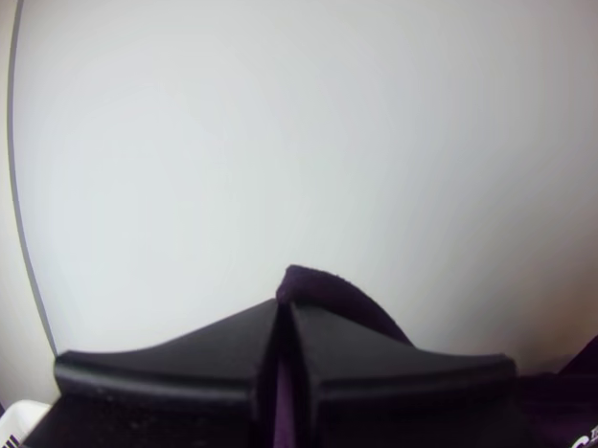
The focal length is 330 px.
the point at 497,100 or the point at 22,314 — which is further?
the point at 22,314

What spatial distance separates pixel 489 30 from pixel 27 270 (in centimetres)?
101.4

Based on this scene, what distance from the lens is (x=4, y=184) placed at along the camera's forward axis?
50.9 cm

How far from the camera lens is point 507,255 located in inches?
18.23

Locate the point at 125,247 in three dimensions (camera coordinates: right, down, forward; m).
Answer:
(-0.303, 0.042, 0.520)

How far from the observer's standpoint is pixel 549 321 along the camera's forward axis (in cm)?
47.5

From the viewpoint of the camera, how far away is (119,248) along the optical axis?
0.522 m

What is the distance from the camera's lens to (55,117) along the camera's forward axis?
477 mm

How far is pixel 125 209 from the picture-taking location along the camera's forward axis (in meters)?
0.504

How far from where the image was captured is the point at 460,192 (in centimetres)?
45.4

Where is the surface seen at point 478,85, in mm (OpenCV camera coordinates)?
(278, -210, 421)

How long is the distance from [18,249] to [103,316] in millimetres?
265

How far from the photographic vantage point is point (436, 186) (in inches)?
17.97

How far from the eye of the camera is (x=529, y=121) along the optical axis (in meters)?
0.423

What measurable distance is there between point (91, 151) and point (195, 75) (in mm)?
233

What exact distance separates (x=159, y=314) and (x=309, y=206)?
332mm

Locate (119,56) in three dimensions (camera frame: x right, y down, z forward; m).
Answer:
(-0.302, -0.287, 0.449)

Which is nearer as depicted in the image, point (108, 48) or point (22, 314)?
point (108, 48)

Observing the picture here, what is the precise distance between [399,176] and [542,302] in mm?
367

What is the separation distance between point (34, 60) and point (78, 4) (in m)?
0.150
